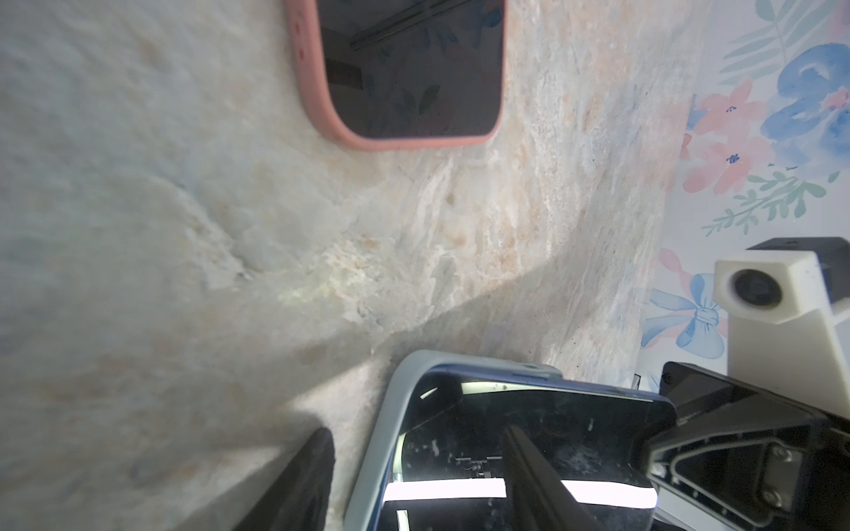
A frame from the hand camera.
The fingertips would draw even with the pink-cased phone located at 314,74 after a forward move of 0.6 in.
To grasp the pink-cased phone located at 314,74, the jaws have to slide left.
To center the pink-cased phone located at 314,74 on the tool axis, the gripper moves 0.8 in left and 3.7 in up.
